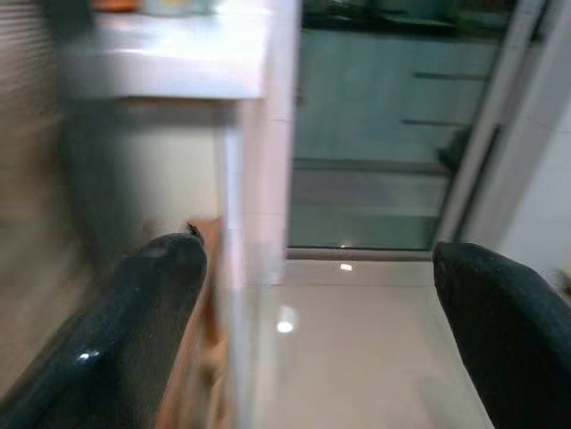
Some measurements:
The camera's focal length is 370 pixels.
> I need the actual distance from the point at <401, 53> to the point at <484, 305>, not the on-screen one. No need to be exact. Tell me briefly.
It comes to 39 in.
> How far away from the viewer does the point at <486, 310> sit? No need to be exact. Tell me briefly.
The point at <486, 310> sits about 3 in away.
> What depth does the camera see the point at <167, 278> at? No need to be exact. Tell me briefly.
Maybe 3 in.
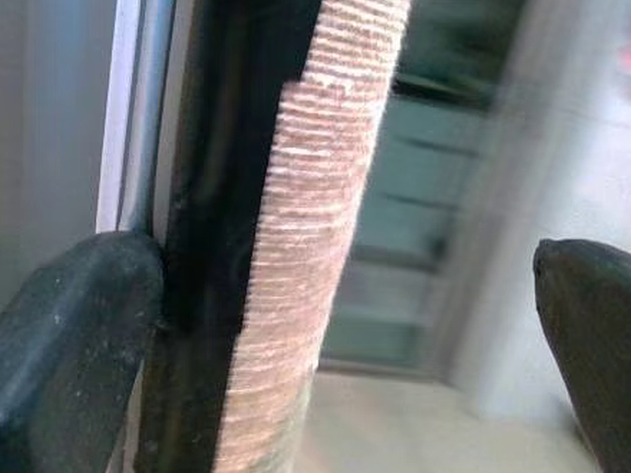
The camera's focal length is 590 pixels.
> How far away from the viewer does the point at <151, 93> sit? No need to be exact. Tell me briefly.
The point at <151, 93> sits about 4 in away.
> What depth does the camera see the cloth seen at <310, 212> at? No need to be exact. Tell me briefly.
Maybe 3 in.
